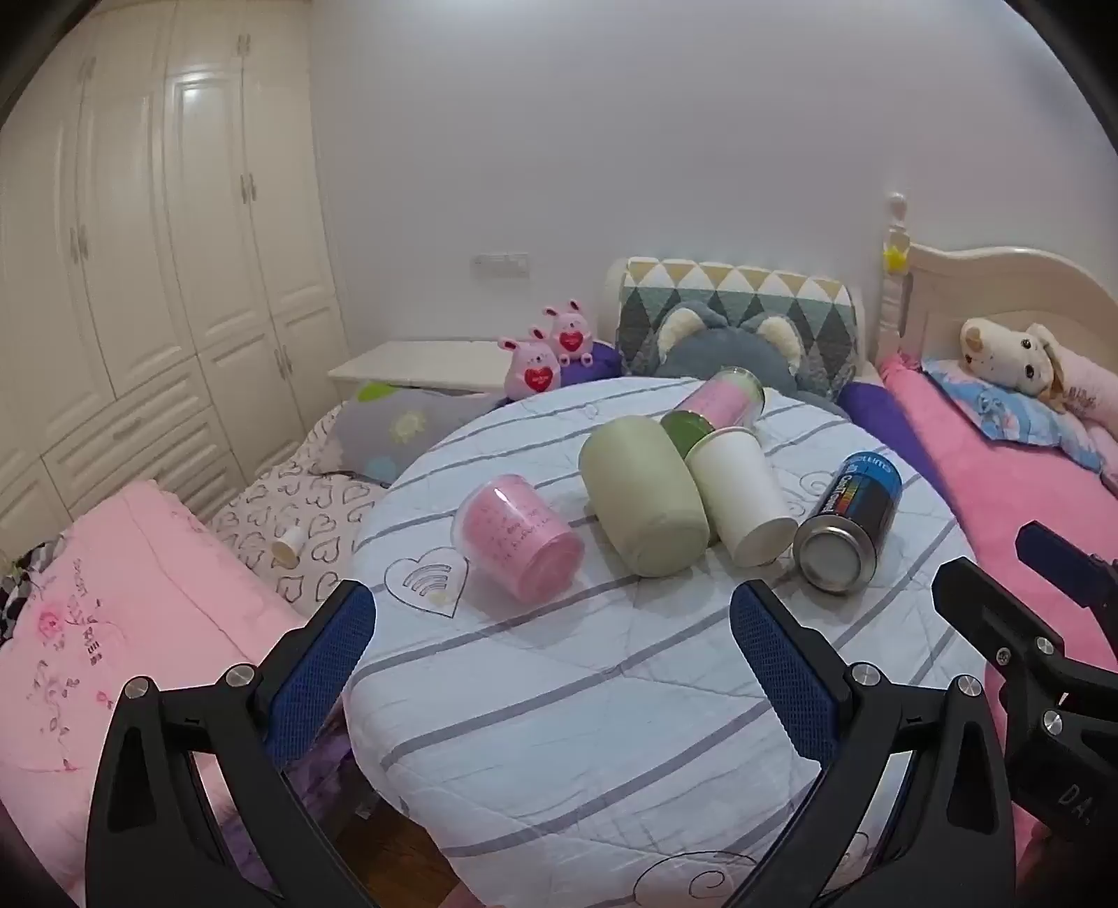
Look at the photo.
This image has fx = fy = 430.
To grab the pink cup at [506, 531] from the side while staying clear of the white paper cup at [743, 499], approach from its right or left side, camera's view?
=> left
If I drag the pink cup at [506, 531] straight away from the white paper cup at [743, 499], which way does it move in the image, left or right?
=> left
